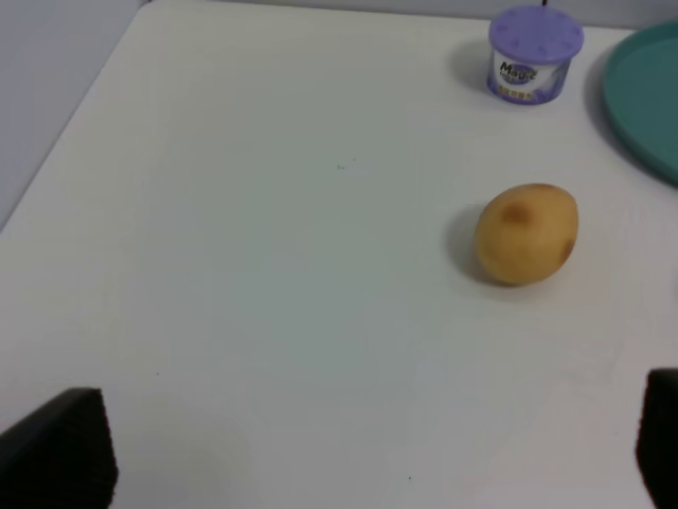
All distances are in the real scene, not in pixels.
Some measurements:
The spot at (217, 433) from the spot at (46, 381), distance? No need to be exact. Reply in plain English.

Measured point to point, the spot at (217, 433) and the spot at (46, 381) are 11 cm apart.

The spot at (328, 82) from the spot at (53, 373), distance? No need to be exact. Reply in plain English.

Measured point to point, the spot at (328, 82) and the spot at (53, 373) are 32 cm apart.

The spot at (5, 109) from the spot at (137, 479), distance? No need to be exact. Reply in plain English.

Measured point to point, the spot at (5, 109) and the spot at (137, 479) are 27 cm apart.

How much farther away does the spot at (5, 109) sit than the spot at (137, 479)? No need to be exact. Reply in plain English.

The camera's distance to the spot at (5, 109) is greater than its distance to the spot at (137, 479) by 11 cm.

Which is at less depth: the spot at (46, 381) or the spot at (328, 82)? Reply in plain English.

Out of the spot at (46, 381) and the spot at (328, 82), closest to the camera is the spot at (46, 381).

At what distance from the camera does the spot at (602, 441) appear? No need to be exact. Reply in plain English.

From the look of it, the spot at (602, 441) is 35 cm from the camera.

